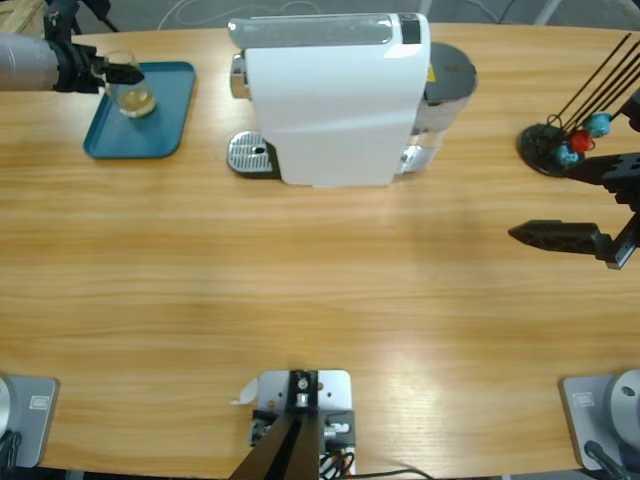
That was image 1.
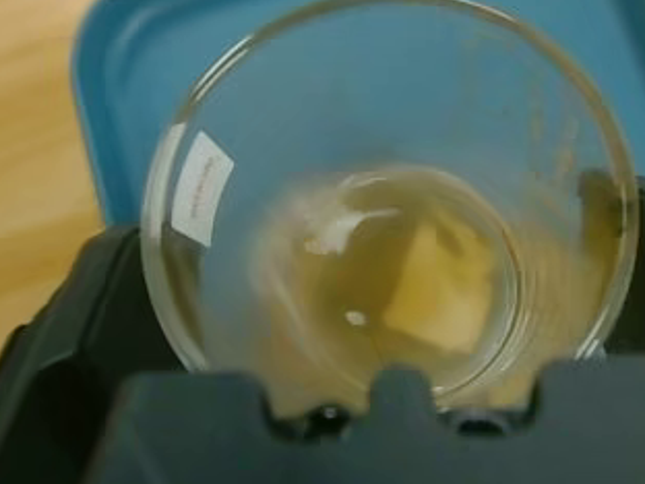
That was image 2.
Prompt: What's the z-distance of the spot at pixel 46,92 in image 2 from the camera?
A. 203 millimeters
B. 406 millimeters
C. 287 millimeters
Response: A

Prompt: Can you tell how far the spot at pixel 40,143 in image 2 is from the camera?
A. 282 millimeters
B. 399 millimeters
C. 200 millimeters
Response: C

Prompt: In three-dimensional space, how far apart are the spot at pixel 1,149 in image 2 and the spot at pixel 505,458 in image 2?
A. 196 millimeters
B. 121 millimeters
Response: A

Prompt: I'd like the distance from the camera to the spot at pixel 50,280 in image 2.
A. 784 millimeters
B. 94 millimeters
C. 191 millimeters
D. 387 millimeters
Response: C

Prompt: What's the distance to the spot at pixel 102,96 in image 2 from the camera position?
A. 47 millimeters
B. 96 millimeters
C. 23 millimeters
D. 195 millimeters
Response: D

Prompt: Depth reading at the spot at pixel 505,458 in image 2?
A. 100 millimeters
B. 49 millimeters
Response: B

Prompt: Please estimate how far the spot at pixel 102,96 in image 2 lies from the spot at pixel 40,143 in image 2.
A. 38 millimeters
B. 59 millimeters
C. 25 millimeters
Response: C

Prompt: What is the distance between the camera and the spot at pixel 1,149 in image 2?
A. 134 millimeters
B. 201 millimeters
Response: B

